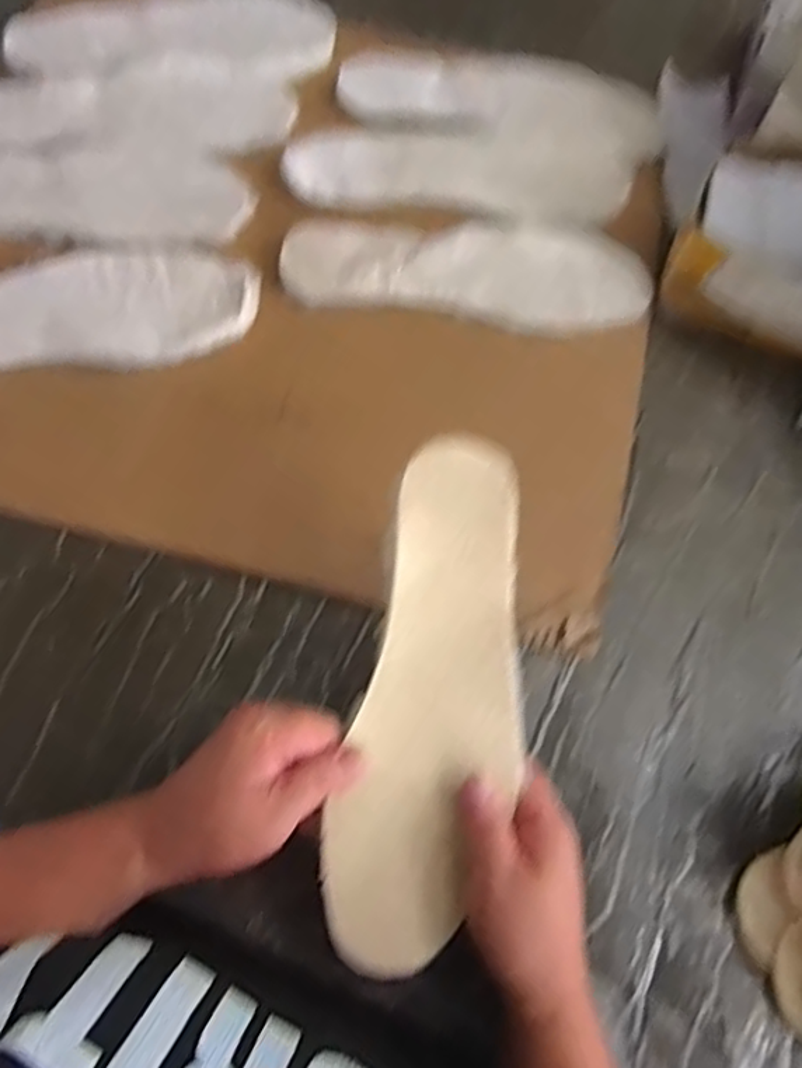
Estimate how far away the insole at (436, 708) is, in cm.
43.2
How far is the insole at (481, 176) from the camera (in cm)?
67.1
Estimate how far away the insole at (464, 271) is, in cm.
63.4
